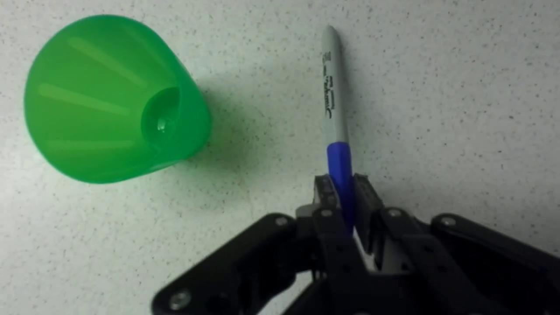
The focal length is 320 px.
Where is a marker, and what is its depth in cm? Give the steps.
Position in the image: (339, 156)
Edge pixels: (324, 131), (347, 129)
Span in pixels = √((347 - 324)² + (131 - 129)²) = 23 px
Physical span ≈ 1.2 cm
Depth = focal length · physical span / span in pixels = 320 · 1.2 / 23 = 16.7 cm
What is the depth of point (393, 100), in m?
0.21
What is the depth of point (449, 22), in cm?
20.5
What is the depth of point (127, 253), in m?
0.23
